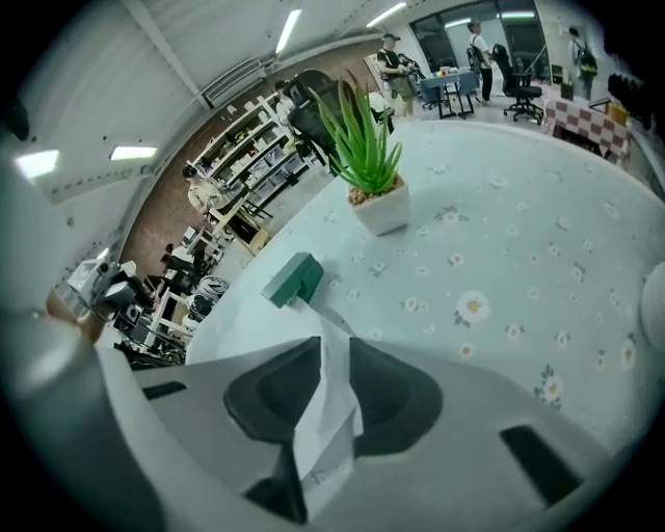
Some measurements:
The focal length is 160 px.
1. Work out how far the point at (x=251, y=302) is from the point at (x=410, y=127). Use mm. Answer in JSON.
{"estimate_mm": 483}
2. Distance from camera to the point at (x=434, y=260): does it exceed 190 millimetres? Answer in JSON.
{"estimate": false}
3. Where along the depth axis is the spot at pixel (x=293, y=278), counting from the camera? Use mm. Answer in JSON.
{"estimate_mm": 143}
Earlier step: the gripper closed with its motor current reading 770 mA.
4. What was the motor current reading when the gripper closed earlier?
The motor current reading was 770 mA.
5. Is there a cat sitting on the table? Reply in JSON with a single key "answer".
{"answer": "no"}
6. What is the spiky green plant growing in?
A small white pot
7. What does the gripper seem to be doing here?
It seems to be handling a strip of white paper or tissue at the table.
